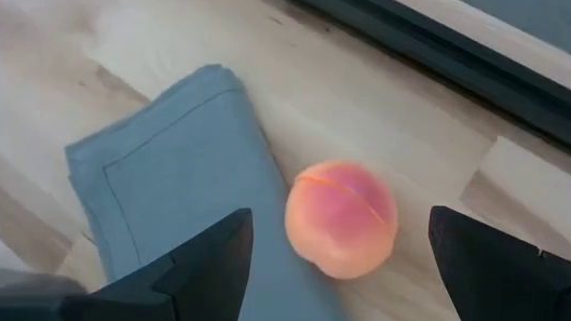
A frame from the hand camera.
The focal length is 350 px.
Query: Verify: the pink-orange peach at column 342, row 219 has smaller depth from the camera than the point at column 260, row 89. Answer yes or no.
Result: Yes.
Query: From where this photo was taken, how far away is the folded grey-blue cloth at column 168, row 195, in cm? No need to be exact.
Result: 20
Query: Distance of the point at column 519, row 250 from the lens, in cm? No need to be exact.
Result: 7
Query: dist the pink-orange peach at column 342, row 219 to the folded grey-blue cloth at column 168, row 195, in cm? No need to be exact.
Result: 10
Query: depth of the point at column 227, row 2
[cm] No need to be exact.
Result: 22
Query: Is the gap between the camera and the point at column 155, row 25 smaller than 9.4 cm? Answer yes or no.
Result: No.
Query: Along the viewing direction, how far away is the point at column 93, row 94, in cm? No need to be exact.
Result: 24
